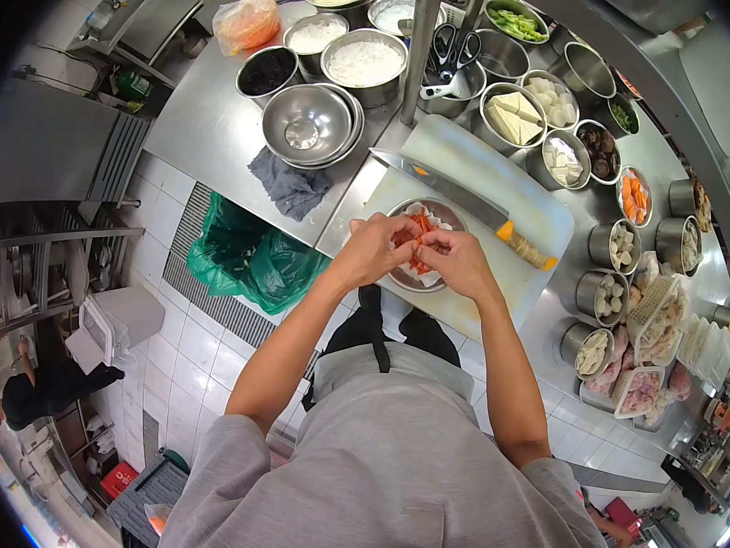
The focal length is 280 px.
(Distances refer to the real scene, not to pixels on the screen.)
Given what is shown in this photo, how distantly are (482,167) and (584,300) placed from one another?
14.25 inches

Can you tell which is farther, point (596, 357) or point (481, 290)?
point (596, 357)

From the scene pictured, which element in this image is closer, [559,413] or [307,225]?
[307,225]

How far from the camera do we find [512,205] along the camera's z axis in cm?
47.1

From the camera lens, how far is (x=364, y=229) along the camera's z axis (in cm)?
37.3

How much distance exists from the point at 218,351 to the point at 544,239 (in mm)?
1799

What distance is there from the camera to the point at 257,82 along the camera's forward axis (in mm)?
469

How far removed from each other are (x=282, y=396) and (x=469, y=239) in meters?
0.33

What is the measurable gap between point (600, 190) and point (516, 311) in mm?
385

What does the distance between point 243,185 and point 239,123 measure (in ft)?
0.53

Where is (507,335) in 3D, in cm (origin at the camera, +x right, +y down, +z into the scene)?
(19.1, 8.2, 33.7)

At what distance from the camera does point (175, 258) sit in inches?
60.58

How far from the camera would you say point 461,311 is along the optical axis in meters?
0.54

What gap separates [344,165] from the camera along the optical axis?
56.0cm

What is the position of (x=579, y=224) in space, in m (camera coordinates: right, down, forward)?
(0.489, -0.120, 0.497)

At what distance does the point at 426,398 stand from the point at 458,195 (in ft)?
1.15

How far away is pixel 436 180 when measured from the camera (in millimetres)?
481

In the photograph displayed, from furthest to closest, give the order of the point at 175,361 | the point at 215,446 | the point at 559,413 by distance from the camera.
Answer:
the point at 175,361, the point at 559,413, the point at 215,446

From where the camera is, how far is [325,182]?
1.725 ft

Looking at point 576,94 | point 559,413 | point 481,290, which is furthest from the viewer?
point 559,413

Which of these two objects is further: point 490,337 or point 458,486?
point 490,337

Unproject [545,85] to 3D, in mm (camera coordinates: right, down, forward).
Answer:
(379, -416, 408)

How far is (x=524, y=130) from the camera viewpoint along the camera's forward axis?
1.311ft
